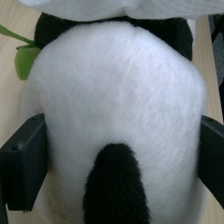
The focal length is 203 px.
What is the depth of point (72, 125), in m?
0.076
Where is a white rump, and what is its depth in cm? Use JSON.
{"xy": [117, 93], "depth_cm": 7.3}
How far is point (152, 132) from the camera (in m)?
0.071
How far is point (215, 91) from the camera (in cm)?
25.6
